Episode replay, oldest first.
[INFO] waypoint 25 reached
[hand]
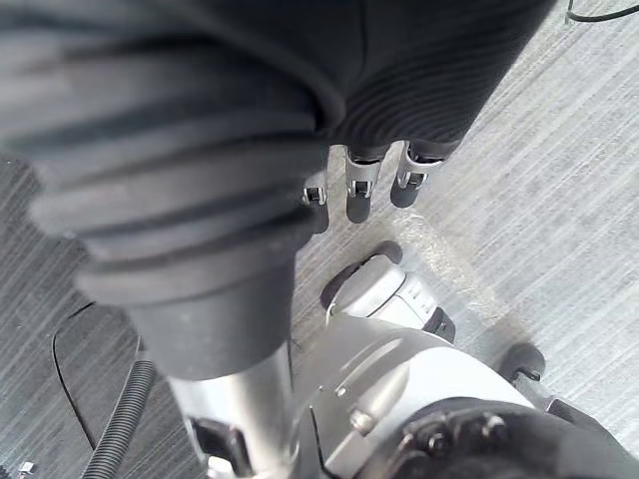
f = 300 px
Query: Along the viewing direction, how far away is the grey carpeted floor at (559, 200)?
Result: The camera is 21.8 inches from the grey carpeted floor at (559, 200).
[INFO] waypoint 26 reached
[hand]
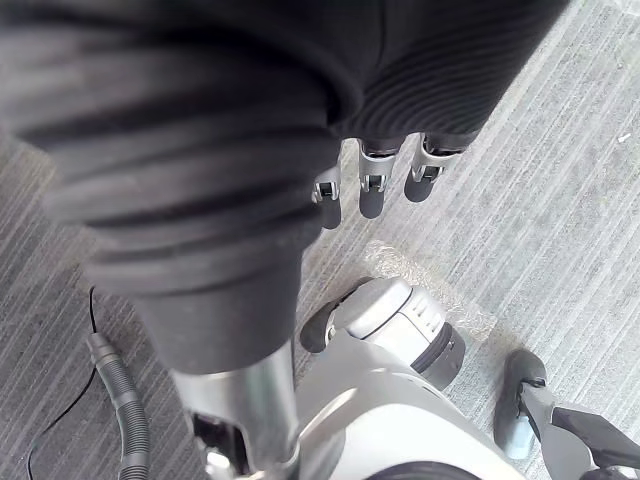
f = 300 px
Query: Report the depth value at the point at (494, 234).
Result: Around 23.4 inches.
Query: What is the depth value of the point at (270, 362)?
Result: Roughly 2.6 inches.
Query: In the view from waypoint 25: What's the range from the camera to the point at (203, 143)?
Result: About 1.8 inches.
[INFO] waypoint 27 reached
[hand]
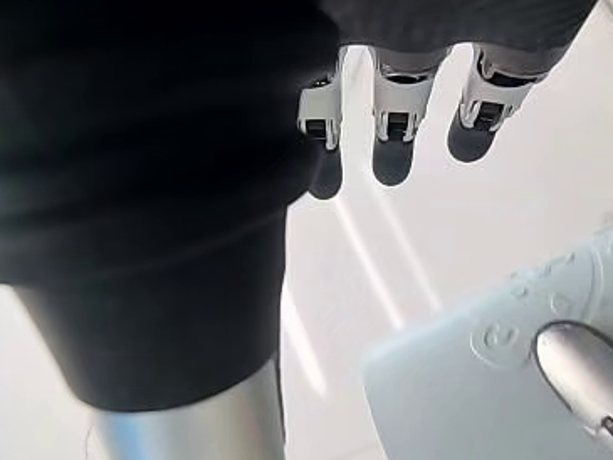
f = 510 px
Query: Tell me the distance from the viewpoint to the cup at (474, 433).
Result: Approximately 5.9 inches.
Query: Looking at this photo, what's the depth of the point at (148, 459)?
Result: About 2.4 inches from the camera.
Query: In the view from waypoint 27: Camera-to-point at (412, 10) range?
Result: Estimated at 3.1 inches.
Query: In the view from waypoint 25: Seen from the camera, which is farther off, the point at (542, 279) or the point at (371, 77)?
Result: The point at (542, 279).
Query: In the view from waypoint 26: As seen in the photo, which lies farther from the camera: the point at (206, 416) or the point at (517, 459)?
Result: The point at (517, 459) is farther.
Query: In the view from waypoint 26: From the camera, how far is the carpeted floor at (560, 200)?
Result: I'd say 23.0 inches.
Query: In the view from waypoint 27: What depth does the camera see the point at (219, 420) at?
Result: Roughly 2.5 inches from the viewpoint.
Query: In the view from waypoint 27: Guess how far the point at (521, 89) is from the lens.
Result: The point at (521, 89) sits about 5.9 inches away.
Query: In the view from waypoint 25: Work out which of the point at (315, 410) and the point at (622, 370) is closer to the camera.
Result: The point at (315, 410) is nearer.
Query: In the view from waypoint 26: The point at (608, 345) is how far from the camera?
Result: Approximately 23.1 inches.
